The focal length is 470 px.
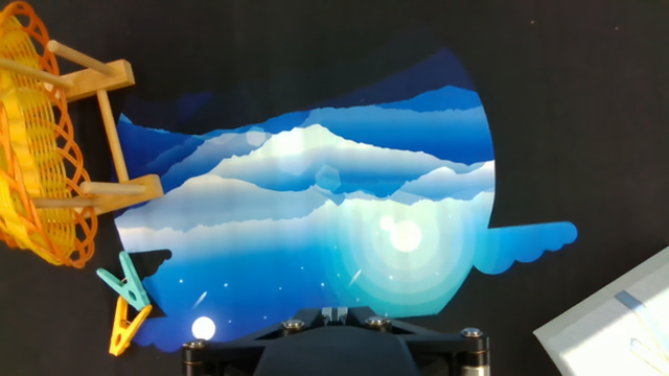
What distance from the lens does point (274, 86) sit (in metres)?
0.448

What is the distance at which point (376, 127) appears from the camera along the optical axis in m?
0.443

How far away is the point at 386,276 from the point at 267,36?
253 mm

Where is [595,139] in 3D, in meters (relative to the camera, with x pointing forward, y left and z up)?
(0.432, -0.234, 0.050)

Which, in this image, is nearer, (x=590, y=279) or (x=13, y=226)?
(x=13, y=226)

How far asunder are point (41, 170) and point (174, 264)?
142 mm

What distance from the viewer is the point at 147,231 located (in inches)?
17.86

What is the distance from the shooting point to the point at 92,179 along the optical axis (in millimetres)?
457

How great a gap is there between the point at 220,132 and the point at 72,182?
0.453ft

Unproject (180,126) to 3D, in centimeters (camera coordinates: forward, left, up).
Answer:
(45.3, 15.1, 6.5)

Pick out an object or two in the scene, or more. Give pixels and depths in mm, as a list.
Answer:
- dish (37, 158): 420 mm

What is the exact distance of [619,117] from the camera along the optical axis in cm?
43.1

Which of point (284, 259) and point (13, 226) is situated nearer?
point (13, 226)

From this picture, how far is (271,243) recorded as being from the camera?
17.60 inches

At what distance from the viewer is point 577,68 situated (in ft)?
1.422

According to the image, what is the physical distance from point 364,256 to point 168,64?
26.1 centimetres

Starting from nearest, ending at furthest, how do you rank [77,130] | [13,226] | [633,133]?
[13,226]
[633,133]
[77,130]

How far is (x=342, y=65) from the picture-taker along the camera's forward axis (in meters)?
0.445
